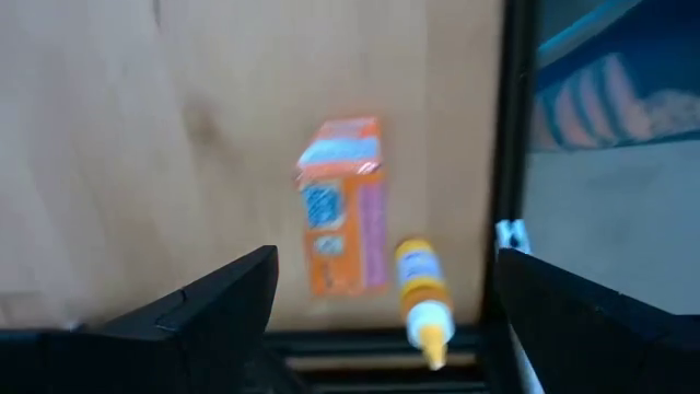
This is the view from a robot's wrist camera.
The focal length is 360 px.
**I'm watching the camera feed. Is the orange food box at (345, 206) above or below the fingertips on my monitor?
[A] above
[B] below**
A

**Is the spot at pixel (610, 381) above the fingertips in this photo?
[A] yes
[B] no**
B

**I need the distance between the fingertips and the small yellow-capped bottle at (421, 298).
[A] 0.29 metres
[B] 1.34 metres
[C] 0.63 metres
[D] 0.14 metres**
D

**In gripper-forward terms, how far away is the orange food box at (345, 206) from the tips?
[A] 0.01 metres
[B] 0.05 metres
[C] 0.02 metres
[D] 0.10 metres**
B

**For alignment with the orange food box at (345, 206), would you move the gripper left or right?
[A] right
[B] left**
B

